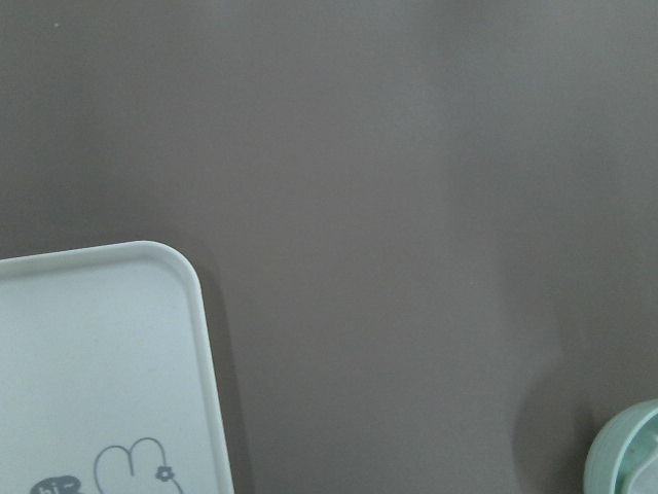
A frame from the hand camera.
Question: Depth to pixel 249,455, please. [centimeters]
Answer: 30.8 centimetres.

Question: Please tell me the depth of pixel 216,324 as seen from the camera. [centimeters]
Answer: 31.4 centimetres.

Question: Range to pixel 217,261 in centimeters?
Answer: 31.8 centimetres.

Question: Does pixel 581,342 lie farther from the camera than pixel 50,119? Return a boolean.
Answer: True

